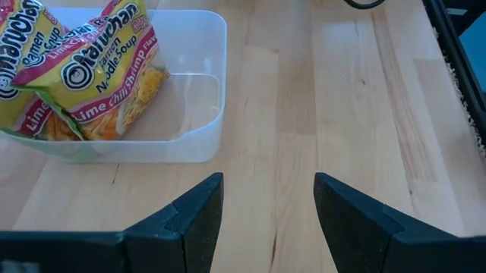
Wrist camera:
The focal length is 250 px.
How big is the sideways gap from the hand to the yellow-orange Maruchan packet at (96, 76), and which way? left by 5.0 in
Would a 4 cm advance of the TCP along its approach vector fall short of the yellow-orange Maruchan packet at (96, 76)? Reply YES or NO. YES
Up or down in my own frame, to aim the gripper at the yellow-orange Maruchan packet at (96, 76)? up
